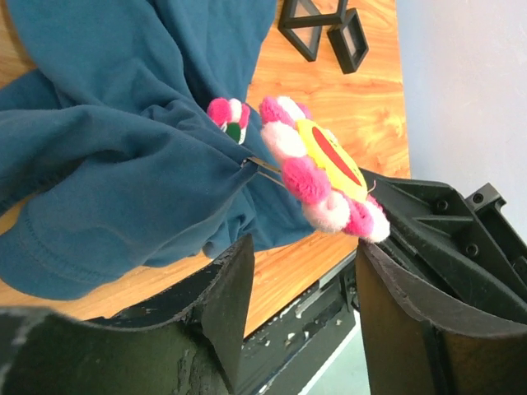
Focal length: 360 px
In the left-right direction, how far is the blue garment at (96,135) from the fingers? (in cm) Roughly is fine.
Answer: 11 cm left
How far forward must the end effector still travel before its fingertips draw level with the blue garment? (in cm) Roughly is fine.
Answer: approximately 6 cm
